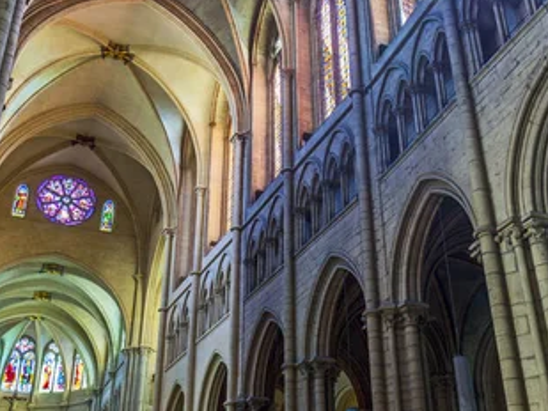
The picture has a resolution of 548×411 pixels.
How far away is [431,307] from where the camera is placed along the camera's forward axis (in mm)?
18068

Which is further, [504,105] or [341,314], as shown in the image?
[341,314]

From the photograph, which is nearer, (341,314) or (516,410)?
(516,410)

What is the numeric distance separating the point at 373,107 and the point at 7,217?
23.0 m

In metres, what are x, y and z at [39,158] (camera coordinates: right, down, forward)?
(-9.70, -1.99, 31.96)

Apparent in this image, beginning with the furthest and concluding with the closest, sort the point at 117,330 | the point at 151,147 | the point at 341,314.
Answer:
the point at 117,330 → the point at 151,147 → the point at 341,314

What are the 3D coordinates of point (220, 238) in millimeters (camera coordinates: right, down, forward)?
(-1562, 967, 22560)

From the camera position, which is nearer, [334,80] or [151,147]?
[334,80]

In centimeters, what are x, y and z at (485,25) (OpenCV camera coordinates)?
(328, -280, 1122)

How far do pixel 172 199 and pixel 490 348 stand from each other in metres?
13.5

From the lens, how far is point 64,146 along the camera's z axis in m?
31.5

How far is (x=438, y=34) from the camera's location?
39.6 ft

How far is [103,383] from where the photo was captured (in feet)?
127

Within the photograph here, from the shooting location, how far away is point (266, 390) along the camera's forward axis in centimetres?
1794

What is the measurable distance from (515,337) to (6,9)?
7.43m

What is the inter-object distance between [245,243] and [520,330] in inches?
457

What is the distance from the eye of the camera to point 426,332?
61.0 ft

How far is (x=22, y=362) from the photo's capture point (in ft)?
146

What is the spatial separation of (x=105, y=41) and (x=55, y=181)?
1097 centimetres

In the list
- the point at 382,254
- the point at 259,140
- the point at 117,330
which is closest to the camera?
the point at 382,254

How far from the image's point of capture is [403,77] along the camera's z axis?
43.0 ft

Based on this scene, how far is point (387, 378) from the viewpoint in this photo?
470 inches

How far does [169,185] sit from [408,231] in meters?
16.7
